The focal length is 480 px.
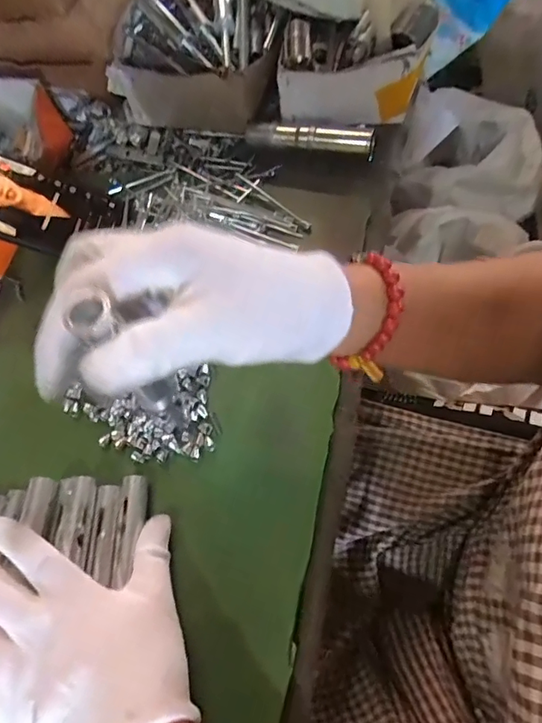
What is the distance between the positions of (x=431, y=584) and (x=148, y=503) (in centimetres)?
28.8

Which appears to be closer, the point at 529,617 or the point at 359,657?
the point at 529,617

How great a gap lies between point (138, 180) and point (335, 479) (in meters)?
0.336

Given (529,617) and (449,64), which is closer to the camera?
(529,617)

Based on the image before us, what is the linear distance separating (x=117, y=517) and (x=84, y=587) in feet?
0.173

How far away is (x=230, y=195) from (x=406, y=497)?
32.4 centimetres

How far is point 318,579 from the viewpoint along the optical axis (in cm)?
32.8

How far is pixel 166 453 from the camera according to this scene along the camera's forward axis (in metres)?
0.351

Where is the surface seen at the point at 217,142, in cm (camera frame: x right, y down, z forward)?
(-5.3, -22.0, 47.4)

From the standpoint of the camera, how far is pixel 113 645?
25.8cm

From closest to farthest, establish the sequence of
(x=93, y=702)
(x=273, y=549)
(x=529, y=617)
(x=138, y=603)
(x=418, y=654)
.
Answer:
(x=529, y=617) → (x=93, y=702) → (x=138, y=603) → (x=273, y=549) → (x=418, y=654)

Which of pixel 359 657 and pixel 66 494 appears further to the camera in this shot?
pixel 359 657

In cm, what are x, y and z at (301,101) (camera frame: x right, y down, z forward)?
(2.8, -24.3, 44.2)

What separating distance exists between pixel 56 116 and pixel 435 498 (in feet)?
1.691

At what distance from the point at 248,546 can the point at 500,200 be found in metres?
0.719

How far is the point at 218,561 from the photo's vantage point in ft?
1.024

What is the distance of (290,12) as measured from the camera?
431 mm

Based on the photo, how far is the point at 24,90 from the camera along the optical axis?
0.464 metres

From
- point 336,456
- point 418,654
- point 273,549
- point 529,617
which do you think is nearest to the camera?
point 529,617

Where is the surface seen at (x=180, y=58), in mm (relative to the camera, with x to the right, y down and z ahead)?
(-83, -278, 434)

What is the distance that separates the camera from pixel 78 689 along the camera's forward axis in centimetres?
24.3

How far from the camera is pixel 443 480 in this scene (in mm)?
449

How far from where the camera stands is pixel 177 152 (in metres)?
0.479
